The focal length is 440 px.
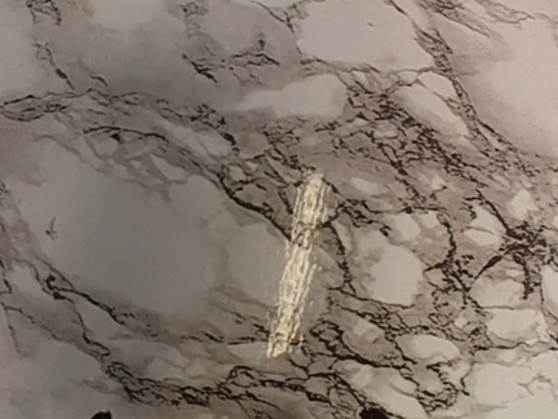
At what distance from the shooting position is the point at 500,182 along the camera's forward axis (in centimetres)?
16.7

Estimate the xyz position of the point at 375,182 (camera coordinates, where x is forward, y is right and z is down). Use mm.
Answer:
(157, 35, -10)

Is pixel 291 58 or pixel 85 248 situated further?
pixel 291 58

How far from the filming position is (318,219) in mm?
152

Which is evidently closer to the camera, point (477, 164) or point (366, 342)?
point (366, 342)

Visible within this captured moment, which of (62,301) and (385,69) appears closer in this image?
(62,301)

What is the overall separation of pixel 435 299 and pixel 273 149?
3.20 inches

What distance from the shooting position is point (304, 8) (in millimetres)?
168

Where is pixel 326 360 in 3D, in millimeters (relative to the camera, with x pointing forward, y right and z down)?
(143, 17, 51)

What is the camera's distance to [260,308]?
0.469 ft

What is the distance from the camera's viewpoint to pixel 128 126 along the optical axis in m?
0.147

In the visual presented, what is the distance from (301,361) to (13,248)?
10.8 cm

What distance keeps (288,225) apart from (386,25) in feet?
0.319

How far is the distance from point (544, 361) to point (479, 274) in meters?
0.053

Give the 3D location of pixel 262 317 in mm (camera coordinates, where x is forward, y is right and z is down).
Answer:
(142, -5, 36)

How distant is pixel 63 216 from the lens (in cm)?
13.8

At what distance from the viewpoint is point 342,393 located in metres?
0.142

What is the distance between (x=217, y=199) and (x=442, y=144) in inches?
3.58

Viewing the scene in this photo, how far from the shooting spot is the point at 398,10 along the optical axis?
0.175 meters

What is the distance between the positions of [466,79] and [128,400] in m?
0.183

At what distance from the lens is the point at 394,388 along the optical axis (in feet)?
0.475
